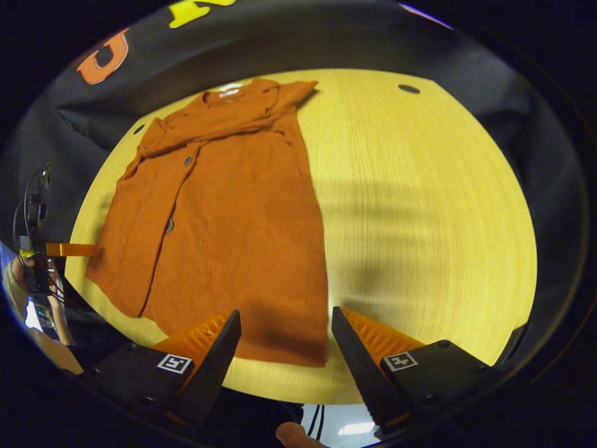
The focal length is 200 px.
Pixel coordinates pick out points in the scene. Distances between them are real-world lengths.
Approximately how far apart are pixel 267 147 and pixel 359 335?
0.272 metres

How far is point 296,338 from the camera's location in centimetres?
16.1

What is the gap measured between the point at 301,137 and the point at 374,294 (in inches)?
9.74

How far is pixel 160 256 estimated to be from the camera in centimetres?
22.3

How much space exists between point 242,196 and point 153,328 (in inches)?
9.71

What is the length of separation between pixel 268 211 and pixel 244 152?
0.122 m

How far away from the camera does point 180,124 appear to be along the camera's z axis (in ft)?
1.191

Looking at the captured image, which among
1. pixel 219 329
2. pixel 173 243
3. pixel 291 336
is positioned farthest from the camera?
pixel 173 243

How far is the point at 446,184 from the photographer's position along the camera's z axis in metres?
0.206

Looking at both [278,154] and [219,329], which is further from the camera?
[278,154]

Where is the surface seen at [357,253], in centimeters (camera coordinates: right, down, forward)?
(6.1, 3.4, 19.6)

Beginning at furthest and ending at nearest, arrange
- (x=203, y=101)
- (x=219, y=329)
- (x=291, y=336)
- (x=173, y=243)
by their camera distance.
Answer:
(x=203, y=101), (x=173, y=243), (x=291, y=336), (x=219, y=329)

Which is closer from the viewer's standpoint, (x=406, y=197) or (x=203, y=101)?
(x=406, y=197)

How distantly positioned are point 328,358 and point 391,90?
1.750 ft

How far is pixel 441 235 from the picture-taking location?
0.605 feet

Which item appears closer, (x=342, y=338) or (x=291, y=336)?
(x=342, y=338)

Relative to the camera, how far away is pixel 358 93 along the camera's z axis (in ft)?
1.032

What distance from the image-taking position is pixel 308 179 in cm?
23.6

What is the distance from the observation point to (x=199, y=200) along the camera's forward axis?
0.245 metres

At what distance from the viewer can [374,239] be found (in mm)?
199

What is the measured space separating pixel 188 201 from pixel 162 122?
360 millimetres

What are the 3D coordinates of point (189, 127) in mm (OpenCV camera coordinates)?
(-227, -236, 334)

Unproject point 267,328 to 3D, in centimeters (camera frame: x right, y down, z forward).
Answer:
(-2.9, 11.5, 16.8)
